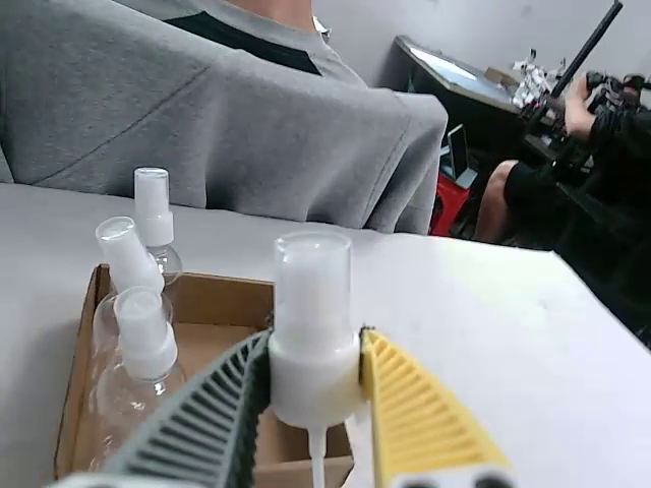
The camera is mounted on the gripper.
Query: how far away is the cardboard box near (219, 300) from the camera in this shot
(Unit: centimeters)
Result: Approx. 35.9 centimeters
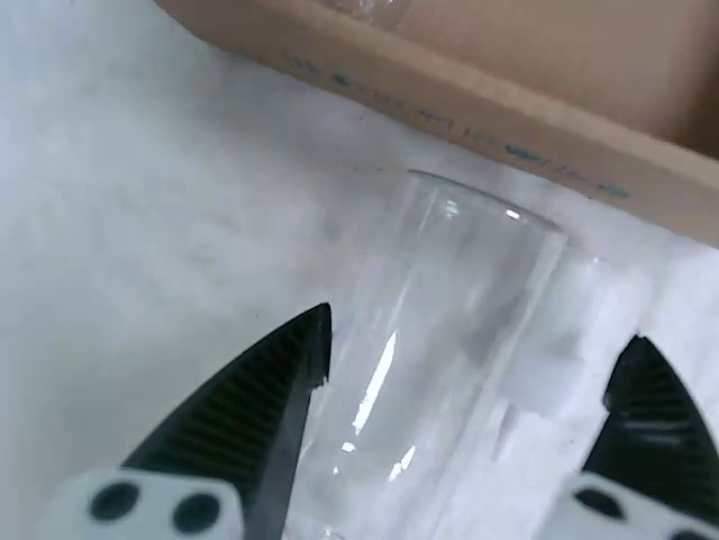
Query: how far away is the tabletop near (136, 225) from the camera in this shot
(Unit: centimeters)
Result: Approx. 15.6 centimeters
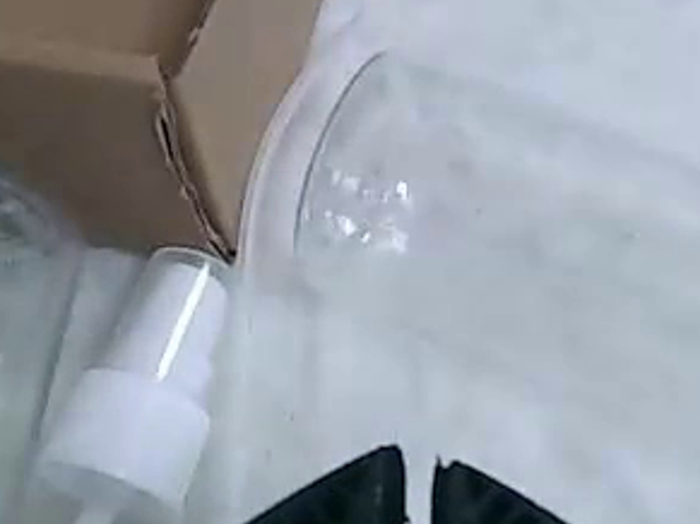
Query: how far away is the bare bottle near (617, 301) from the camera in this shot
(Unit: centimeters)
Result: Approx. 18.7 centimeters
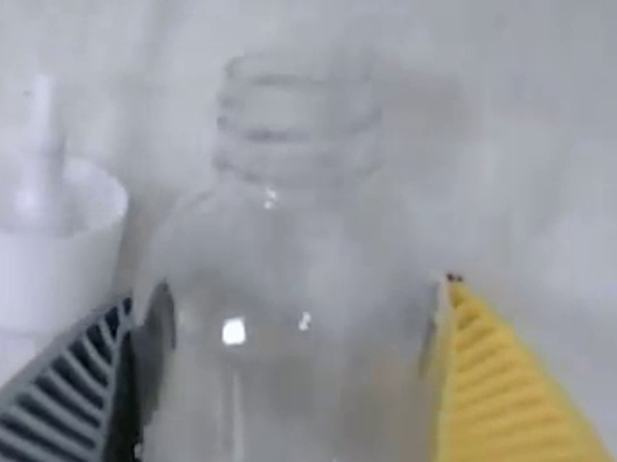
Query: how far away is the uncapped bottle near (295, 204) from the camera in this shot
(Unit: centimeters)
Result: Approx. 13.3 centimeters
